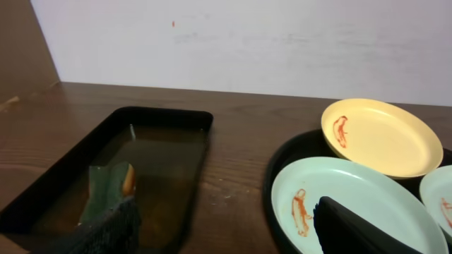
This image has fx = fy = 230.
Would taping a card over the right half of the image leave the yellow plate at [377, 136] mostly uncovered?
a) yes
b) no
b

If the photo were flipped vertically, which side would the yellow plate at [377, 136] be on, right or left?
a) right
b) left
a

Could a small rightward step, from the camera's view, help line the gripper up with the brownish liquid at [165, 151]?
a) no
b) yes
a

